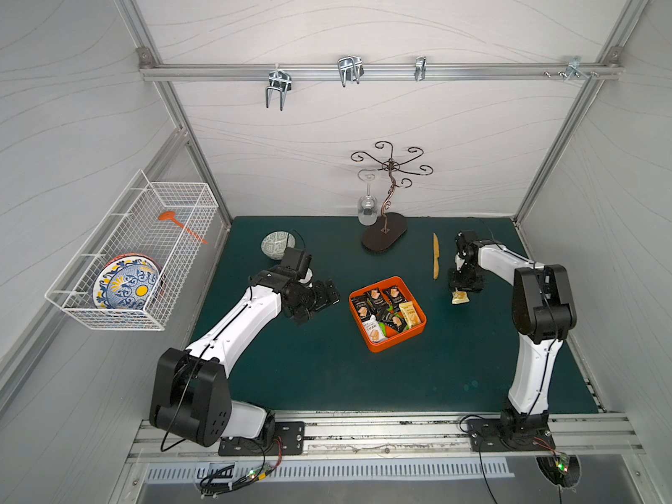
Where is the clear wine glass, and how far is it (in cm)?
(366, 208), 99.4 cm
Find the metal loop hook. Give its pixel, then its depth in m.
(352, 66), 0.784 m
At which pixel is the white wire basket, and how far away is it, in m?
(131, 271), 0.634 m
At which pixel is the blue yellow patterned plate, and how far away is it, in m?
(126, 282), 0.632 m
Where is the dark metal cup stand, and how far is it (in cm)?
(387, 227), 116.6 cm
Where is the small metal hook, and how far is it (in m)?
(419, 73), 0.794 m
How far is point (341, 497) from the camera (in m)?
0.683
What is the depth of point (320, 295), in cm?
75.9
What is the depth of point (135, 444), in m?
0.744
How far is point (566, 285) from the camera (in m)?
0.575
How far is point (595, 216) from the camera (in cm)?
87.7
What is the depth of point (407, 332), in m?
0.893
